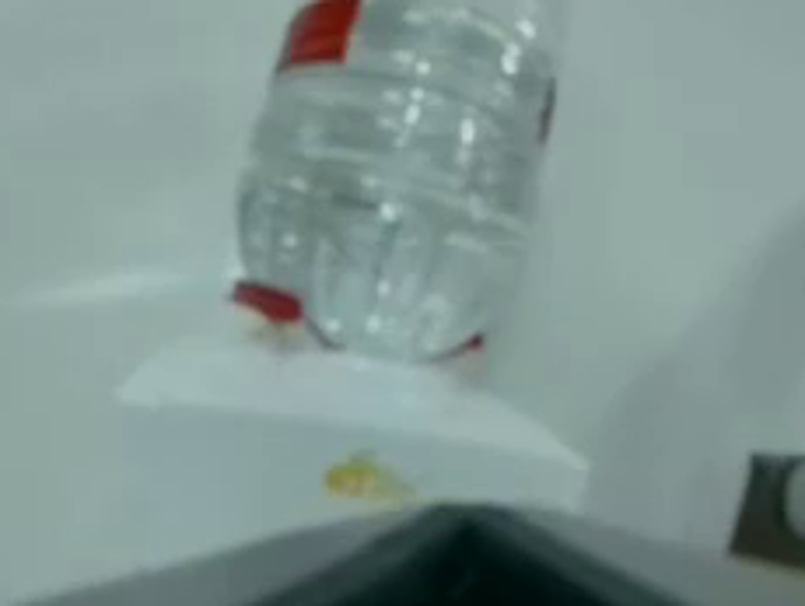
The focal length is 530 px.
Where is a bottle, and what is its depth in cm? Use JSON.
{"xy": [407, 103], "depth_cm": 34.2}
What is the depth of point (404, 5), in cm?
34.7
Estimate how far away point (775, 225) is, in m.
0.902
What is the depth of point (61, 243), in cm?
50.4
